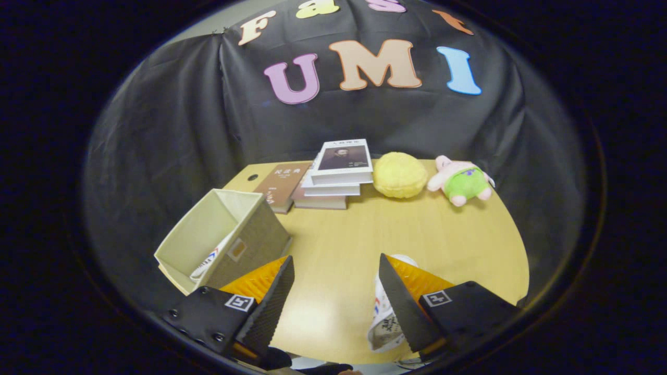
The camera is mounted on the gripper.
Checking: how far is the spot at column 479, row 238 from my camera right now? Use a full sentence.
The image puts the spot at column 479, row 238 at a depth of 31.0 cm.
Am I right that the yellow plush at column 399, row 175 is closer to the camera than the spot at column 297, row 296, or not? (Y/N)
N
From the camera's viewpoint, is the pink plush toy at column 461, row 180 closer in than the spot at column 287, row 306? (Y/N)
N
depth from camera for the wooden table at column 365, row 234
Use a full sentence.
The image puts the wooden table at column 365, row 234 at a depth of 40.9 cm.
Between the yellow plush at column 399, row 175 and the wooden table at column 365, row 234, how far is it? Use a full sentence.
Taking depth into account, the wooden table at column 365, row 234 and the yellow plush at column 399, row 175 are 20.5 cm apart.
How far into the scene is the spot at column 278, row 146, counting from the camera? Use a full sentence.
The camera sees the spot at column 278, row 146 at a depth of 97.0 cm.
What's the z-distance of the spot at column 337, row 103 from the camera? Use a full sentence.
The distance from the camera to the spot at column 337, row 103 is 71.7 cm.
